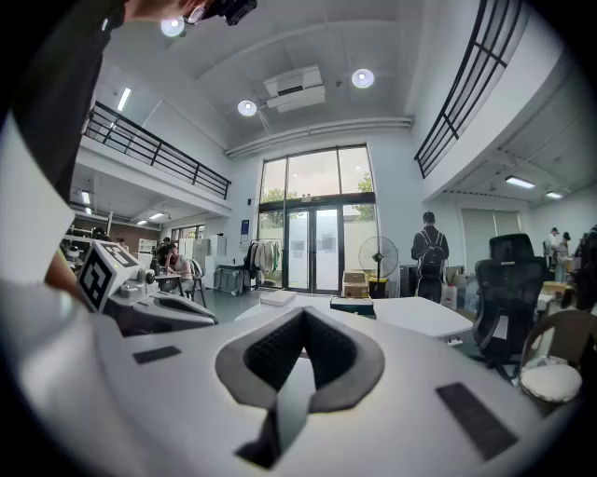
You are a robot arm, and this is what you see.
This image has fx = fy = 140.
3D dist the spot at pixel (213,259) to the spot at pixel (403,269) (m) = 5.08
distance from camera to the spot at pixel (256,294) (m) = 3.55
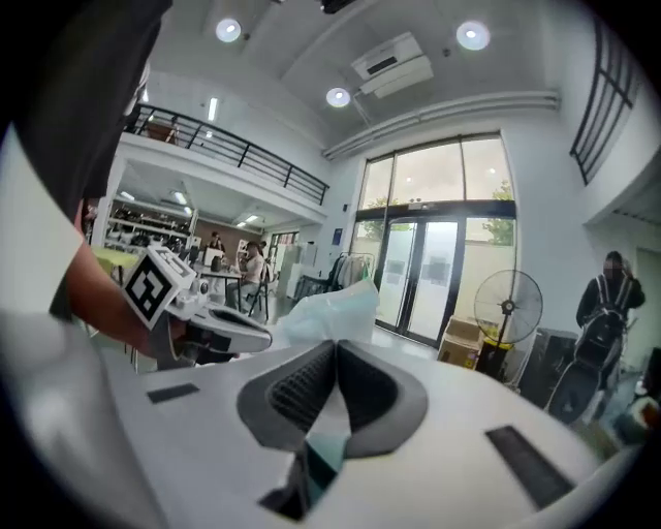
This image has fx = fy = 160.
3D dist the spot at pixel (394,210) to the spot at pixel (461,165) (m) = 1.83
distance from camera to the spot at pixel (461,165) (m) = 2.46
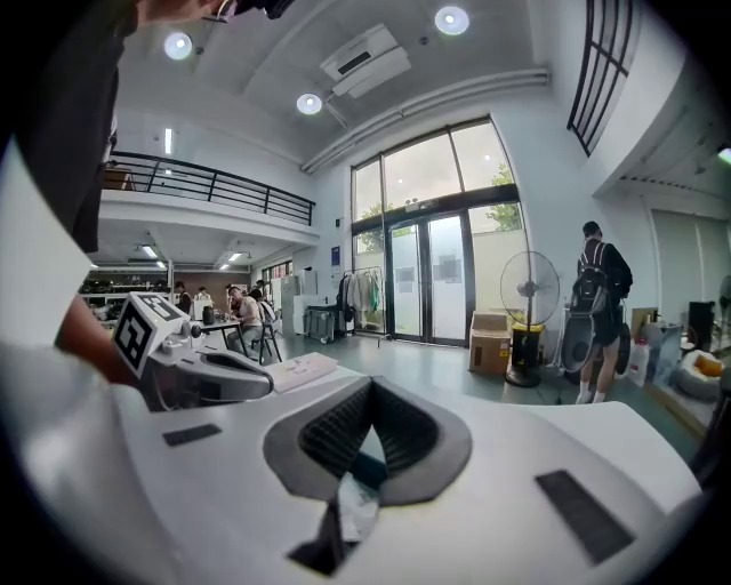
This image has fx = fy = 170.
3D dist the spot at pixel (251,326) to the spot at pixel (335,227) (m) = 3.06
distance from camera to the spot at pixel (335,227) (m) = 4.20
